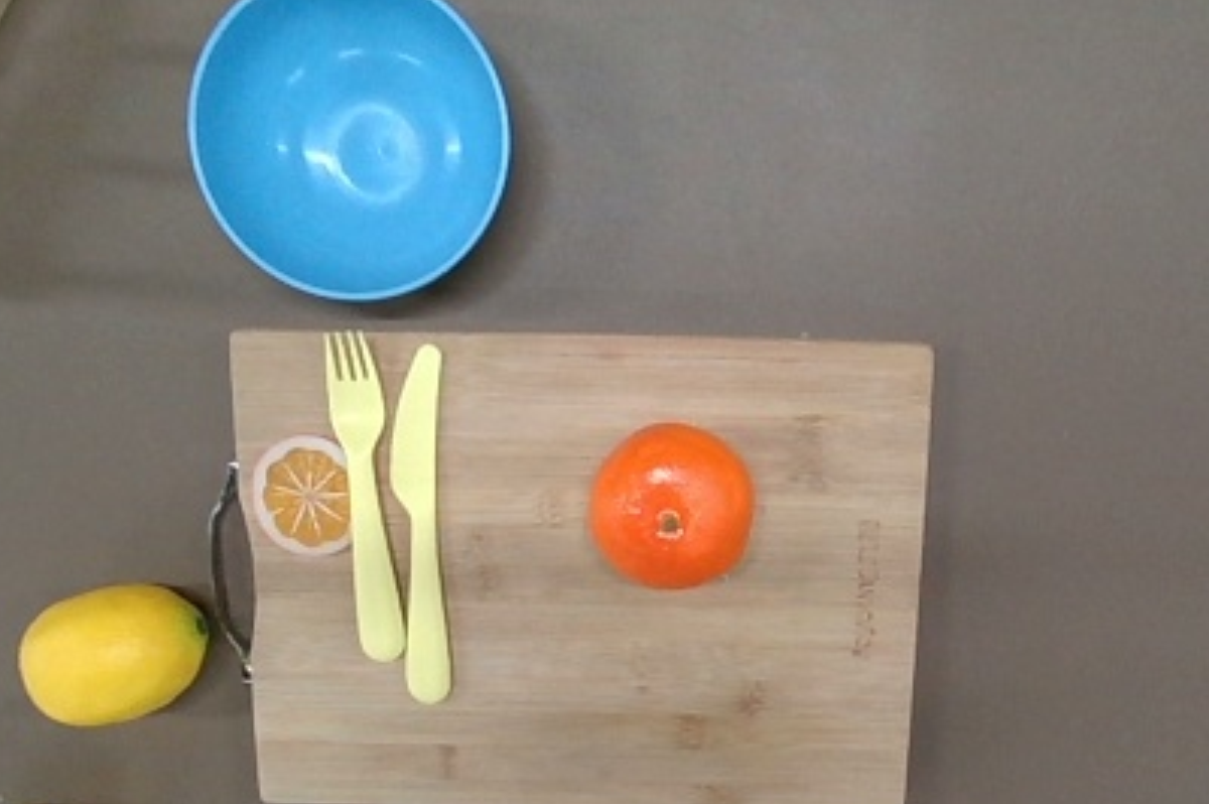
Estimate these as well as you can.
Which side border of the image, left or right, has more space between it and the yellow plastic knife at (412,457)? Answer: right
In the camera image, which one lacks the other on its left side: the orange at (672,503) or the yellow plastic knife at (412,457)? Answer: the yellow plastic knife
